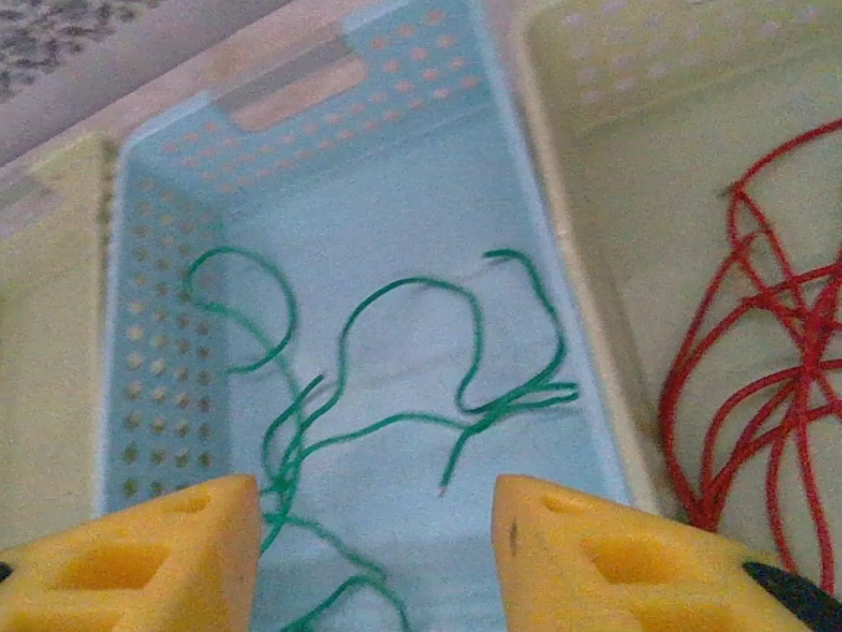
The lateral correction needed for the pale yellow bin @ (608, 76) is to the right.
The sideways correction needed to align the end effector with the light blue bin @ (144, 354) is 114 mm to the left.
As shown by the wrist cam, the gripper reaches the pale yellow bin @ (608, 76) in aim by moving up.
In the gripper's forward direction, the gap from the tips to the light blue bin @ (144, 354) measures 177 mm.
